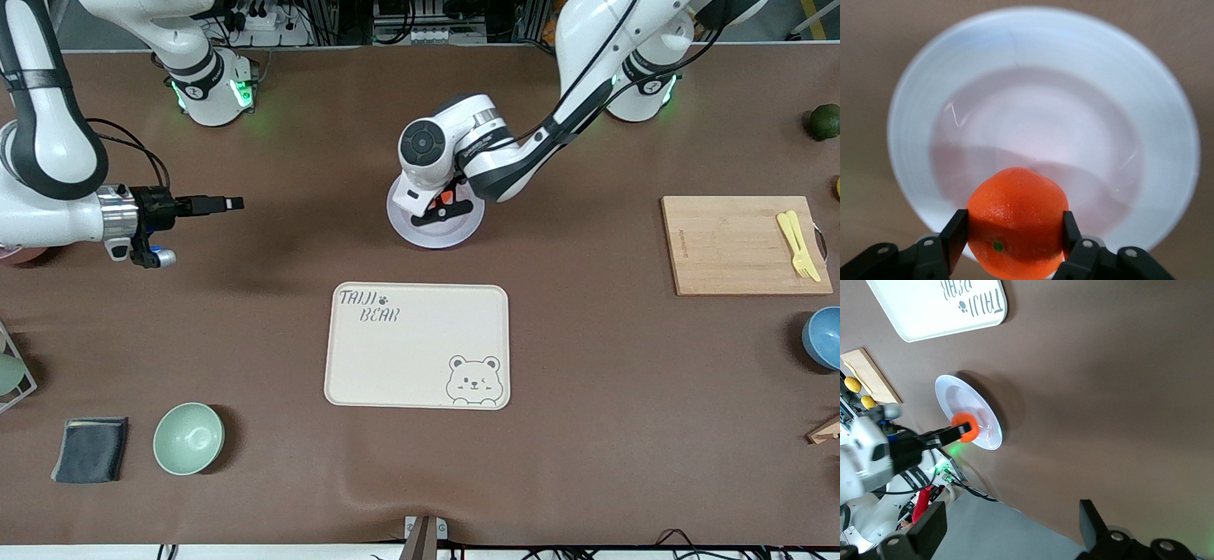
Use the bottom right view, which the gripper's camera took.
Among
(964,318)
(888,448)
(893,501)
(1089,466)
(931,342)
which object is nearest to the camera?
(888,448)

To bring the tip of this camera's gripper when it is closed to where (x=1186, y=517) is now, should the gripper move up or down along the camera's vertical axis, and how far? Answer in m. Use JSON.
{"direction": "down", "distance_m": 0.098}

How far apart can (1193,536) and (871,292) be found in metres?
0.848

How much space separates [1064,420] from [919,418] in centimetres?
72.6

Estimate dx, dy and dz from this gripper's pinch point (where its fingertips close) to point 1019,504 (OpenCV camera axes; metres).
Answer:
(-0.021, 0.244, 0.658)

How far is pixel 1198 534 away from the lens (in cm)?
37.6

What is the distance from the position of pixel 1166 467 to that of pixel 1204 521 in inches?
4.43

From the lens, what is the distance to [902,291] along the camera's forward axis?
0.455m

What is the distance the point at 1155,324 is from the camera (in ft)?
0.760

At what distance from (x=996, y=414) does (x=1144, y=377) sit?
0.340 m

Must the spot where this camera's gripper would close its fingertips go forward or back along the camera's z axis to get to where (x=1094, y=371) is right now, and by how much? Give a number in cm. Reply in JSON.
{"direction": "forward", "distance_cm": 14.4}

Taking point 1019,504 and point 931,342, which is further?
point 1019,504

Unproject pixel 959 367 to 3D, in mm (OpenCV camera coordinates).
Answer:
(-156, -121, 506)

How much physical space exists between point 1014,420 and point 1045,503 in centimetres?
31.9

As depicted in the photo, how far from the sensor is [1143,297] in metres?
0.225

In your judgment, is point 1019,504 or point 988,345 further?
point 1019,504

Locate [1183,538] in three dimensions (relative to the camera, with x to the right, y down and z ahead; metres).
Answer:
(0.278, 0.211, 0.402)

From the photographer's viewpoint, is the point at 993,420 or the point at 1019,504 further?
the point at 1019,504

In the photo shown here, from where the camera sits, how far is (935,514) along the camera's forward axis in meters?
0.131

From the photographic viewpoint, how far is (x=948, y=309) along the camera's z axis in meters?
0.406

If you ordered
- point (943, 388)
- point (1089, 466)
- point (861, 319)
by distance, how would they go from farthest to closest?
point (861, 319) → point (943, 388) → point (1089, 466)

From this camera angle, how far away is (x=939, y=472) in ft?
3.215

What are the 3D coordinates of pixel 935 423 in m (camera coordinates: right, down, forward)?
(-0.351, 0.011, 0.848)

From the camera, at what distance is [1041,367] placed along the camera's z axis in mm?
362

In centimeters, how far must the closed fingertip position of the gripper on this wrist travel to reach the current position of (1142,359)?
21.7

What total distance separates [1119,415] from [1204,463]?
12.3 centimetres

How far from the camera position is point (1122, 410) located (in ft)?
1.045
